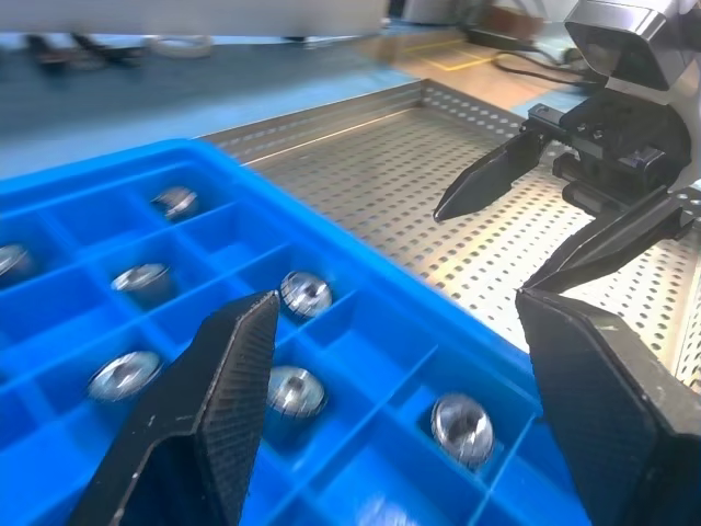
What's the z-distance of the spot at x=401, y=369 from the camera (cm)? 24.7 centimeters.
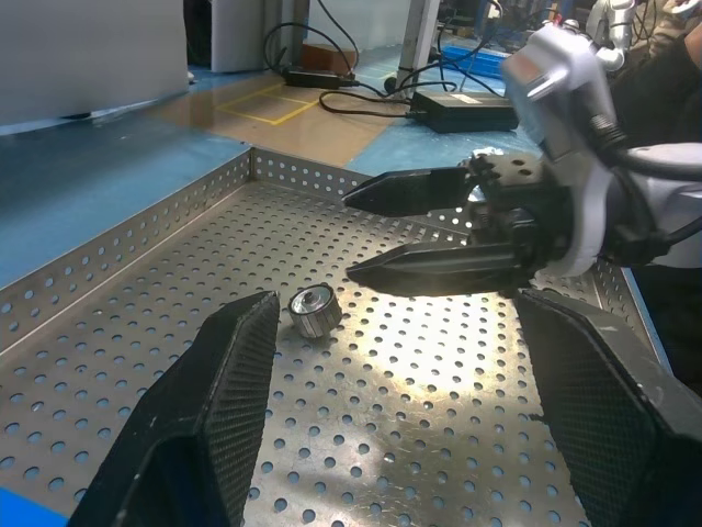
What's the z-distance of the spot at x=54, y=470 from the camera (cm)? 20.5 centimeters.
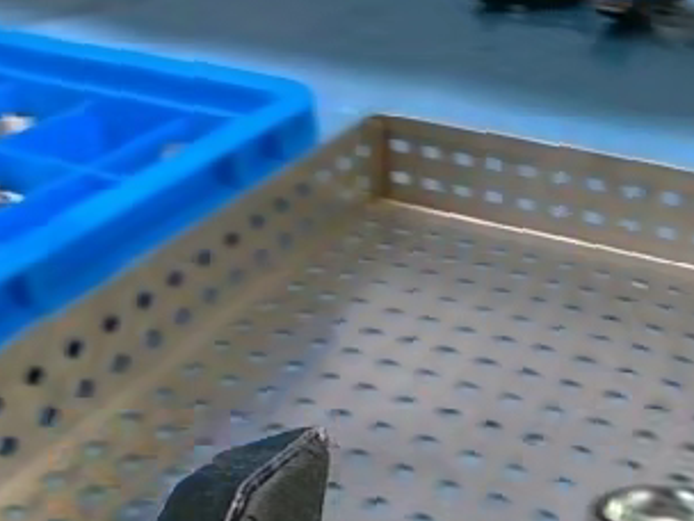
What's the z-distance of the spot at x=658, y=247 from the camera (cm)? 34.2 centimeters.
